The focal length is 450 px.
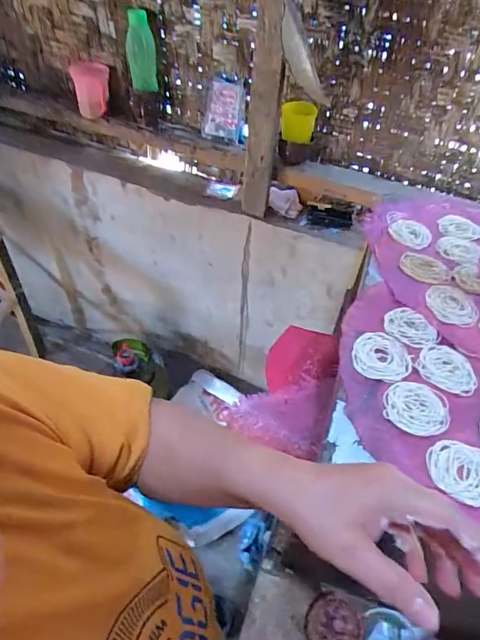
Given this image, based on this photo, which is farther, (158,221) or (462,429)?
(158,221)

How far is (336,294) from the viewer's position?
3.839 ft

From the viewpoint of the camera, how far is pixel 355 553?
0.261 metres

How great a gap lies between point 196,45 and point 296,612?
1111 mm

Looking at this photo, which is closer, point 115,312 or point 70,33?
point 70,33

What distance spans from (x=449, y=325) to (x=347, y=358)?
16.0 centimetres

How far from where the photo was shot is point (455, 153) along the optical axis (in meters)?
0.987

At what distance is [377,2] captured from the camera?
838 millimetres

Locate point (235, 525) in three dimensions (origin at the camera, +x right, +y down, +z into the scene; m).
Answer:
(-0.014, 0.609, 1.335)

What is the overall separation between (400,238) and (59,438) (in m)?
0.605

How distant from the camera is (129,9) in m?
1.014

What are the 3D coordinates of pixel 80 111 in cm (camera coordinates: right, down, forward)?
(-42.2, -55.2, 119.4)

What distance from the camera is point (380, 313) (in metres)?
0.600

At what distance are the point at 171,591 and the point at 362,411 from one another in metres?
0.273

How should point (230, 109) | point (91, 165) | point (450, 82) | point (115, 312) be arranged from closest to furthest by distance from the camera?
point (450, 82)
point (230, 109)
point (91, 165)
point (115, 312)

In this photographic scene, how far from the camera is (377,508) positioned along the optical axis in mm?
269

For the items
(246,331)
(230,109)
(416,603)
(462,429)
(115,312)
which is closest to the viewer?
(416,603)

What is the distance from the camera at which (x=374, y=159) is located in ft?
3.484

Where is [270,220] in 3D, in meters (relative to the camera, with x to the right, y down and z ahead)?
(0.074, -0.243, 1.093)

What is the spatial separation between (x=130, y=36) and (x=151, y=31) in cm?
5.6

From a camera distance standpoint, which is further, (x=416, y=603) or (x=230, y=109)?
(x=230, y=109)

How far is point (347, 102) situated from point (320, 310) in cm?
52.1

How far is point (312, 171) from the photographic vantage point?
1.074 m
